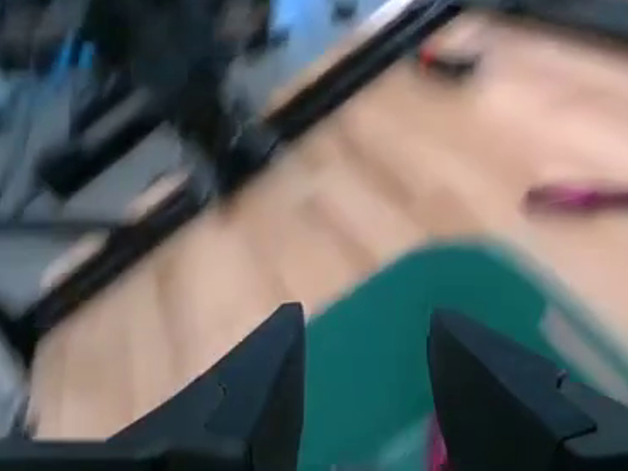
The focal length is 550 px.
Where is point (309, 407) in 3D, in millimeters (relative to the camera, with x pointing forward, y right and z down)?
(333, -2, 103)

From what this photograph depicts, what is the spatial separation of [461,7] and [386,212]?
36.2 centimetres

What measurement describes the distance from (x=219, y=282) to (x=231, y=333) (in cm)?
8.3

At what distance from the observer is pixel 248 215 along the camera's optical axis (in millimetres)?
664

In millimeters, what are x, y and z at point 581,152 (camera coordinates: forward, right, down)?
(449, 219, -68)

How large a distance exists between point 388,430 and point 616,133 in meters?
0.30

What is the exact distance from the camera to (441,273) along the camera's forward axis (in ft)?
1.00

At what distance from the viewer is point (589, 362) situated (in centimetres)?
23.8

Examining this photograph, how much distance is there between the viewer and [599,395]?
0.229 feet

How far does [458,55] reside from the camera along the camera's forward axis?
2.126 feet

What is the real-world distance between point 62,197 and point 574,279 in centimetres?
89.8

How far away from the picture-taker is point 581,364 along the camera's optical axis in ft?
0.80

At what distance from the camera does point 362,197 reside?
56.9cm

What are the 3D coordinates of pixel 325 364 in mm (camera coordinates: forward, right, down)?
(322, 6, 74)

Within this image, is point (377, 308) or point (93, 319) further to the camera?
point (93, 319)

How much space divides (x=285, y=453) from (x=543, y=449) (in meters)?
0.04

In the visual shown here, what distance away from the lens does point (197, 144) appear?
694 mm

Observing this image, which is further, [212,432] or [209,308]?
[209,308]

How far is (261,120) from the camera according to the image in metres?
0.77

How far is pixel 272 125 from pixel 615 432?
0.72 meters

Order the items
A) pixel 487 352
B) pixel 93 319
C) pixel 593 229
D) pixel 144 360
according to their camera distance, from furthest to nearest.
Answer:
pixel 93 319 → pixel 144 360 → pixel 593 229 → pixel 487 352

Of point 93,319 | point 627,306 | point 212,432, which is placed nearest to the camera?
point 212,432

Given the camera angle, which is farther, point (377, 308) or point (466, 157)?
point (466, 157)
